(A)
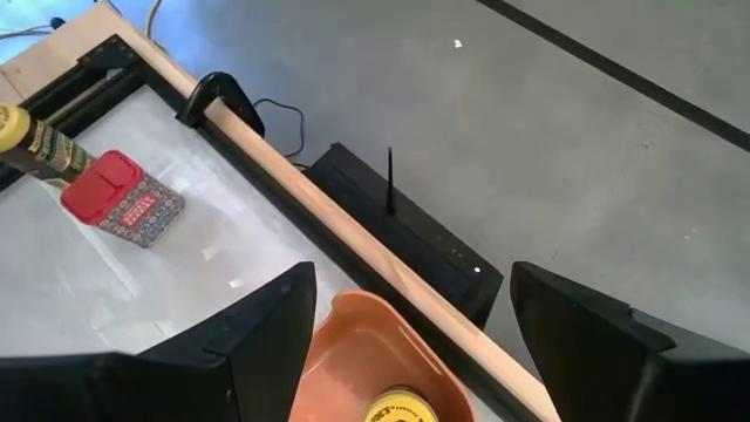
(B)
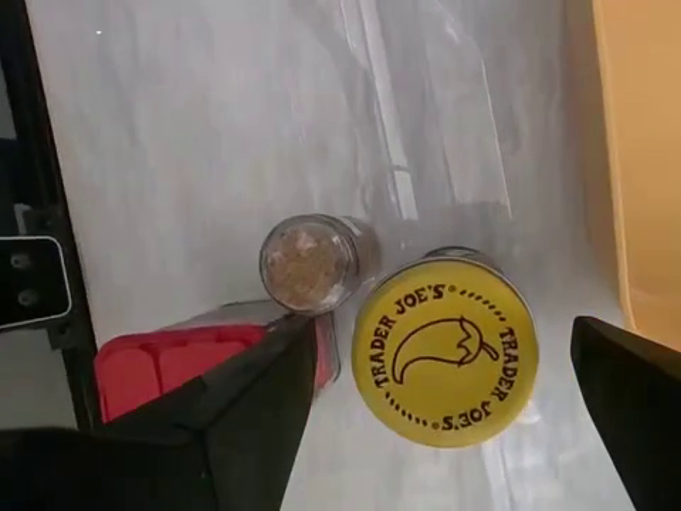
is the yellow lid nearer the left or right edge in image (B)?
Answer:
right
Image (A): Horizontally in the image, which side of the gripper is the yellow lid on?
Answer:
left
